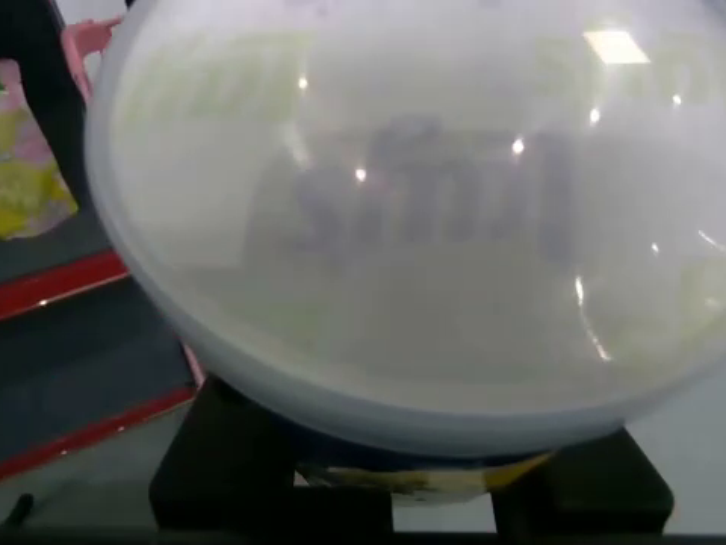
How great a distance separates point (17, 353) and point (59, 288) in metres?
0.45

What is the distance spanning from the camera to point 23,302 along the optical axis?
584 mm

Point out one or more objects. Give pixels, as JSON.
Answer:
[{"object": "white-lidded chips can", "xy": [419, 227]}]

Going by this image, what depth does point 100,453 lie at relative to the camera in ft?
3.16

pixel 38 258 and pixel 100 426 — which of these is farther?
pixel 100 426

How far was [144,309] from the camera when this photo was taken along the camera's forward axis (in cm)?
99.0

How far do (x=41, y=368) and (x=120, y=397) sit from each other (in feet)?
0.52

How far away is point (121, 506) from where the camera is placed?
0.94 m

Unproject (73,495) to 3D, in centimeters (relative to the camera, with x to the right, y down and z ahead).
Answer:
(-55.2, 42.6, 92.9)

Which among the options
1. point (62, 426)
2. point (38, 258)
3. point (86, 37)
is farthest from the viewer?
point (62, 426)

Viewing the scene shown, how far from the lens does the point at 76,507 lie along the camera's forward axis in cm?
92.2

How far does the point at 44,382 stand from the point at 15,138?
0.57m

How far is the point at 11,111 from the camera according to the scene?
1.622 ft

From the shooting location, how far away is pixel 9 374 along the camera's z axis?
903 mm

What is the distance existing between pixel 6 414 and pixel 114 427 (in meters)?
0.18

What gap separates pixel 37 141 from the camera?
53.0 centimetres

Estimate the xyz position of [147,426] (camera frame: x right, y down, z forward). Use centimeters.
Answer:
(-43.7, 31.2, 99.5)
